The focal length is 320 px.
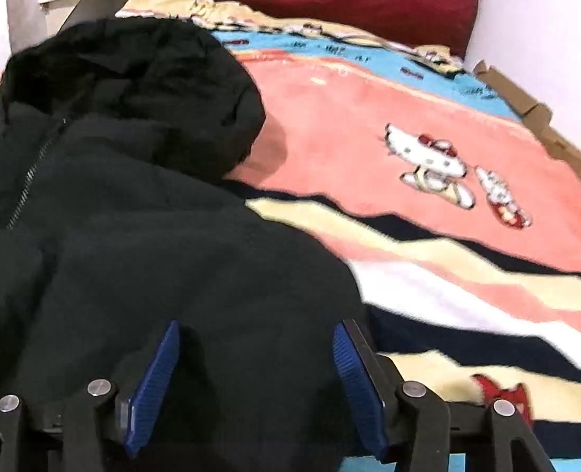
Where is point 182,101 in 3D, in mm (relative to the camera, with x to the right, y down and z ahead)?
(-118, -152, 326)

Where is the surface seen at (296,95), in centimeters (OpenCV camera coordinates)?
(1.5, -24.5, 52.7)

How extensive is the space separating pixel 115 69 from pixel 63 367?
33.8 cm

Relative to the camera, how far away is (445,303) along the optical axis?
24.3 centimetres

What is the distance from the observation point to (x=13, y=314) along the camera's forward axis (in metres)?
0.10

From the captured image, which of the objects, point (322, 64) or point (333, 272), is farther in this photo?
point (322, 64)

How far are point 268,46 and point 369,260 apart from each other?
2.447 ft

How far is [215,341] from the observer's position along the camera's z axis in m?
0.12

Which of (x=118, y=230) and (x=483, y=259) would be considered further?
(x=483, y=259)

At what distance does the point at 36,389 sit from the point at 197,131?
0.801 feet

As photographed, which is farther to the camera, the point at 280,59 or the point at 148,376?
the point at 280,59

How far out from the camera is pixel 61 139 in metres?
0.22

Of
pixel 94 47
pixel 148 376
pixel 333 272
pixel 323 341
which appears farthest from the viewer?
pixel 94 47

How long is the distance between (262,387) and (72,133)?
25.7cm

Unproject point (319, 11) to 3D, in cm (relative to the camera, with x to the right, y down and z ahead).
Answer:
(14.5, -91.7, 109.3)

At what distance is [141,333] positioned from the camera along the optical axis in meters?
0.12

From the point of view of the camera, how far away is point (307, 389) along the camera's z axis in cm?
11.7

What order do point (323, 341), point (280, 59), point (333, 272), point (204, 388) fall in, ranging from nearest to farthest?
point (204, 388)
point (323, 341)
point (333, 272)
point (280, 59)

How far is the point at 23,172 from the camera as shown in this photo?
0.20 m

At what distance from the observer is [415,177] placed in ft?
1.33

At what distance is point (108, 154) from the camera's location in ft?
0.71

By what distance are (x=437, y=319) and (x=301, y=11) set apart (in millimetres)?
1312

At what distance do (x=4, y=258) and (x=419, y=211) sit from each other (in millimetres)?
377
